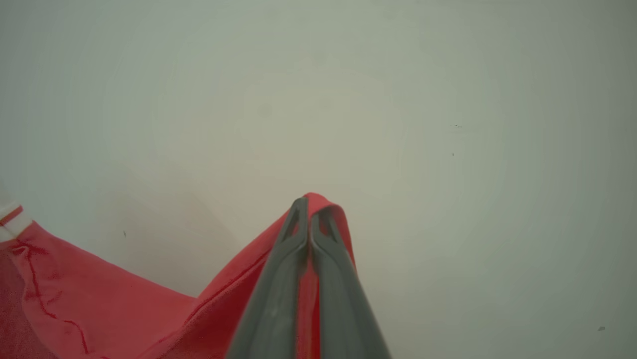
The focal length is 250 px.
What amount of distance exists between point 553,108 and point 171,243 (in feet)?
1.597

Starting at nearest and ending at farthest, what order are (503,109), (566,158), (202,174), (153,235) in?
1. (566,158)
2. (503,109)
3. (202,174)
4. (153,235)

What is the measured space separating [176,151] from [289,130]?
0.517 ft

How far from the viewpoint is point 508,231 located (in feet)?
0.730

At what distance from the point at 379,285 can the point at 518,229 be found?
143 mm

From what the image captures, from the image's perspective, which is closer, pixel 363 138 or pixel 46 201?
pixel 363 138

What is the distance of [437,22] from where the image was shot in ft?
0.932

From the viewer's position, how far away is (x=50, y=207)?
1.363 feet

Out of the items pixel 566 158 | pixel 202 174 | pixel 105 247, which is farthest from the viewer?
pixel 105 247

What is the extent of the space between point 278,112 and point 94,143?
12.45 inches

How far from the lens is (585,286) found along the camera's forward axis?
0.209 metres

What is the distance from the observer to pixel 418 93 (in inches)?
11.33

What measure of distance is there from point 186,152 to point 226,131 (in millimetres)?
59

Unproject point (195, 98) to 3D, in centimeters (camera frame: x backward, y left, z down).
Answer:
(-37.5, 19.0, -15.4)

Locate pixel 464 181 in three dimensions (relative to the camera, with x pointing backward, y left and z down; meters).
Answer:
(-0.228, -0.138, -0.015)

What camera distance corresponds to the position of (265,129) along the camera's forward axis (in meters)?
0.313

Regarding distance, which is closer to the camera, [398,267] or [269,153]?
[398,267]

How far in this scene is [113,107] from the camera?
1.349ft

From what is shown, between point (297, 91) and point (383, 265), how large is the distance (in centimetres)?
24.6

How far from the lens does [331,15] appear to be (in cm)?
31.7

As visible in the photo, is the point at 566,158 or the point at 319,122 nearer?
the point at 566,158

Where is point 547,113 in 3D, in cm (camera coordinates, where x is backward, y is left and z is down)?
(-24.0, -23.5, -8.6)

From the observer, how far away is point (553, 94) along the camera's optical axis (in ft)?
0.810
